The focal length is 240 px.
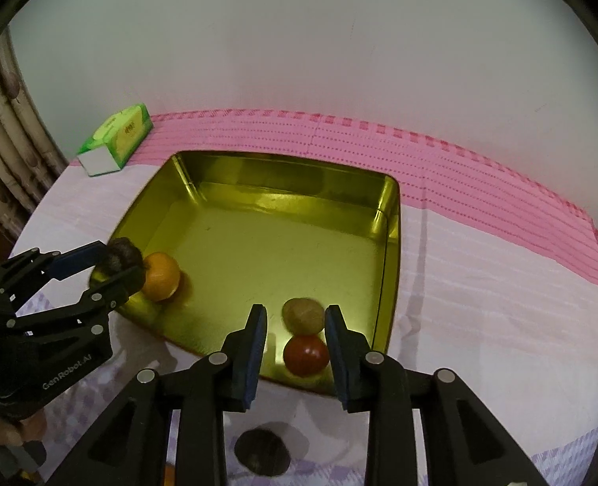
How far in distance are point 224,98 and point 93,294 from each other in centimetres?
38.4

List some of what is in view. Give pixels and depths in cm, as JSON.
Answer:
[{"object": "red fruit", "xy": [306, 355], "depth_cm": 14.5}, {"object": "dark fruit", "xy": [124, 258], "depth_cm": 15.2}, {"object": "brownish-green fruit", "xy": [303, 315], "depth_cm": 15.8}]

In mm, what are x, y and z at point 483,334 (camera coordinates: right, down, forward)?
(168, 81, 162)

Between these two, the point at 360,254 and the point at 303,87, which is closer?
the point at 360,254

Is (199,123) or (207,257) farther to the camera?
(199,123)

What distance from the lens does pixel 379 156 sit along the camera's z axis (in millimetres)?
288

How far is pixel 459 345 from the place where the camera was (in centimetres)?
16.1

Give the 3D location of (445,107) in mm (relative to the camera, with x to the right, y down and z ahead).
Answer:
(213, -197, 265)

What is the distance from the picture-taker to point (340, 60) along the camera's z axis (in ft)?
0.87

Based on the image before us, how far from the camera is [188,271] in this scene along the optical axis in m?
0.21

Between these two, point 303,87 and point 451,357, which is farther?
point 303,87

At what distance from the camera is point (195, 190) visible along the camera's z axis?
26.6cm

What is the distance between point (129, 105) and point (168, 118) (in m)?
0.15

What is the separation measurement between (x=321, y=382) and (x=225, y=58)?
0.44 metres

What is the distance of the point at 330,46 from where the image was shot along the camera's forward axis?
0.25 meters

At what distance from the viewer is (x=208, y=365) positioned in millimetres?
72

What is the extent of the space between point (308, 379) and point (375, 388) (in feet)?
0.35

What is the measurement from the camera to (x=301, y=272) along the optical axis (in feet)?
0.67
